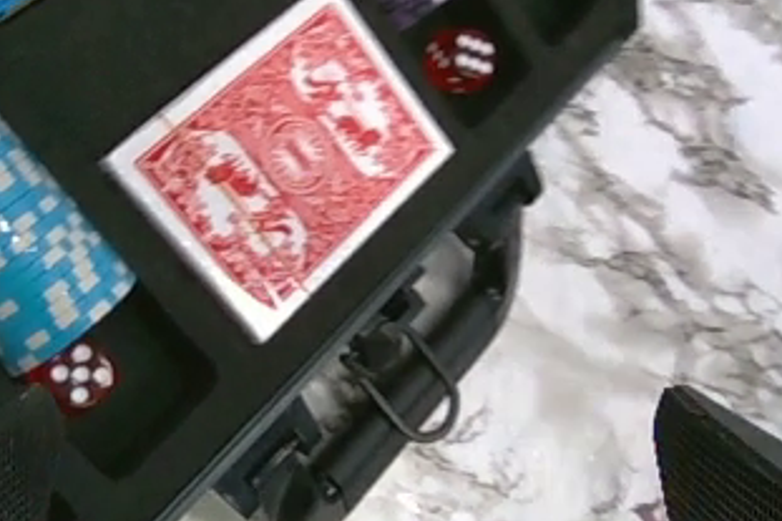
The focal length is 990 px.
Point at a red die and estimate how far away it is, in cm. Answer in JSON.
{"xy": [461, 56], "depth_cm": 33.2}
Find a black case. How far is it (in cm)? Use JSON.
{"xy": [204, 408], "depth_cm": 26.7}
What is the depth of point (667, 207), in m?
0.45
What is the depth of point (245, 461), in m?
0.28
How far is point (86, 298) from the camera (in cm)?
23.6
